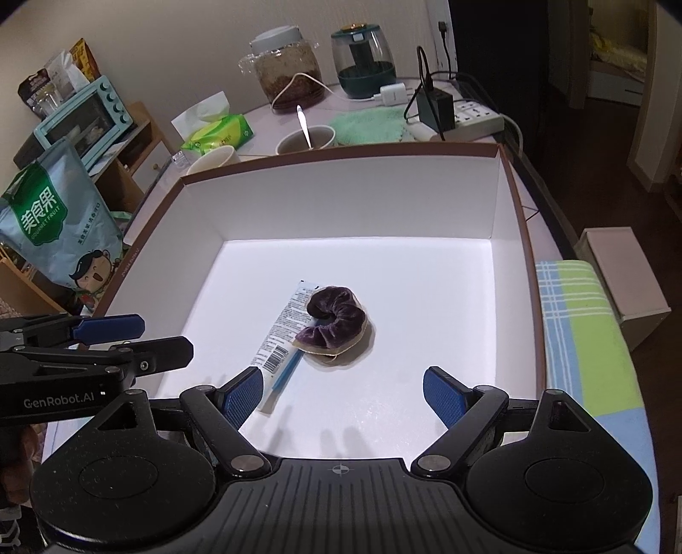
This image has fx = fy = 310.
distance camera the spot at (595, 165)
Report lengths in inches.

Its depth is about 50.9 in.

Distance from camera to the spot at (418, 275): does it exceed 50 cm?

Nope

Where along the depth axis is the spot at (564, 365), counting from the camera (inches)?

I'd say 8.6 in.

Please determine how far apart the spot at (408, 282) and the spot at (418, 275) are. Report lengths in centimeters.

Roughly 1.2 cm in a straight line.

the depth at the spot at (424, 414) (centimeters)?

I'd estimate 23.1 cm.

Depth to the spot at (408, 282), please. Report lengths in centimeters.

About 30.3 cm from the camera.

